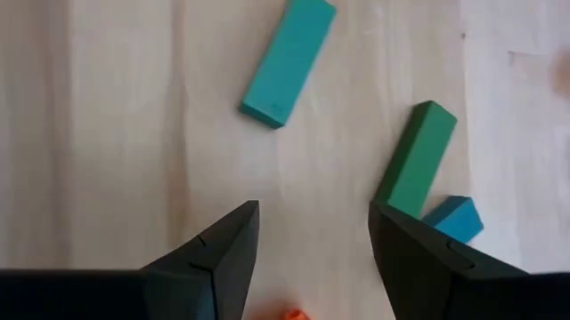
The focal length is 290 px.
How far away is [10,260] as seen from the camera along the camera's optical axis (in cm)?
11.5

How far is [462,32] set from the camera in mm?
203

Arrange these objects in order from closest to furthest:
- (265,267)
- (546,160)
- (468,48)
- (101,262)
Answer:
(101,262) < (265,267) < (468,48) < (546,160)

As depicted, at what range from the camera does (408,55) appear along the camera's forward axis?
18.6 centimetres

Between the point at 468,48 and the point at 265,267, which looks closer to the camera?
the point at 265,267

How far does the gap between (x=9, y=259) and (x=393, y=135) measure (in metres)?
0.197

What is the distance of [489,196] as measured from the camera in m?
0.206

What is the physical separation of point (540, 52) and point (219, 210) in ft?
0.908

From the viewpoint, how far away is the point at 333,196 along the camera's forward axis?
0.164 m

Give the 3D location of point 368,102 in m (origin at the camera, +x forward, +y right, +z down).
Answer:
(0.174, 0.049, -0.036)

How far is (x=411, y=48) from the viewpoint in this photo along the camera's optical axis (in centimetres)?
18.7

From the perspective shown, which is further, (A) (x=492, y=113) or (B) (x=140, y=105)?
(A) (x=492, y=113)

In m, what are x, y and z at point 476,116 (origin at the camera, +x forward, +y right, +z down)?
(0.204, 0.135, -0.032)

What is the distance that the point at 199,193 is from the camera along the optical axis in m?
0.140

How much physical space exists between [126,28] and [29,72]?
0.043 m

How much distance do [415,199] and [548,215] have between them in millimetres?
147

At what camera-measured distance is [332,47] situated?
0.549 feet
